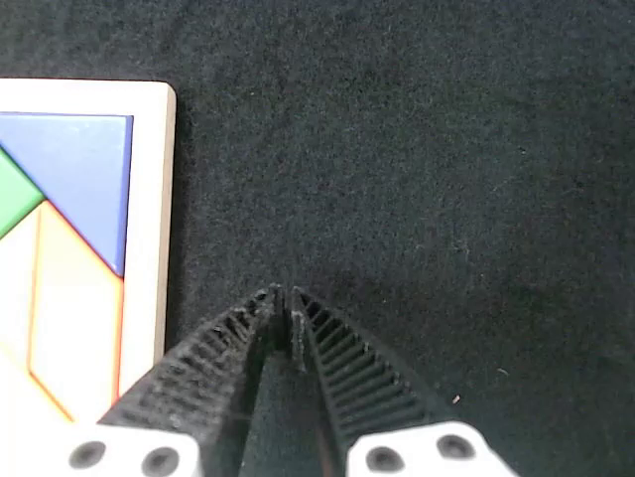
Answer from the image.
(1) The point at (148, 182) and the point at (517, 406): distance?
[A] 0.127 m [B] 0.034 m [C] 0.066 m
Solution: A
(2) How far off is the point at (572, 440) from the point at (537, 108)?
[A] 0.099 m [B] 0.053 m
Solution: A
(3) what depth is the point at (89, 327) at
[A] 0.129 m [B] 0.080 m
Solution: A
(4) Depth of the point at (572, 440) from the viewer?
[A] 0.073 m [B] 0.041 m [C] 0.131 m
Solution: C
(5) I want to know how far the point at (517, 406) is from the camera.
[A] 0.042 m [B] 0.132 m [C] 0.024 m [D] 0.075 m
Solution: B
